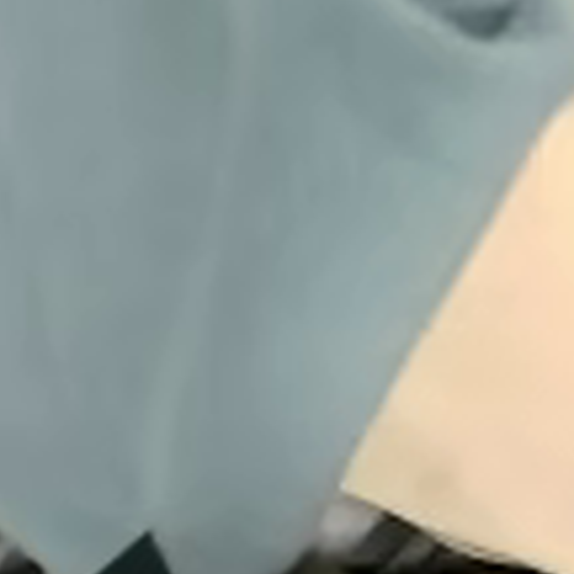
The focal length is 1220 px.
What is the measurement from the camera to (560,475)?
461 millimetres

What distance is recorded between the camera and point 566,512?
1.527 ft

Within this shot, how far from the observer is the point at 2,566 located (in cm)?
46.7

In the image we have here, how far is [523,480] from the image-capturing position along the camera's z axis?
1.500 feet

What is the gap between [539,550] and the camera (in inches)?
18.37

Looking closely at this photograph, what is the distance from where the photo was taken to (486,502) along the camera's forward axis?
0.455 m

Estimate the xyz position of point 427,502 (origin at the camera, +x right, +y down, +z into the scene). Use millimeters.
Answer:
(52, 79, 451)

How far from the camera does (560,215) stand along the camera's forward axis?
1.437ft

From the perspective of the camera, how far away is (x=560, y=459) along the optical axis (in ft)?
1.509

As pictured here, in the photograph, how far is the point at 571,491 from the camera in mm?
464
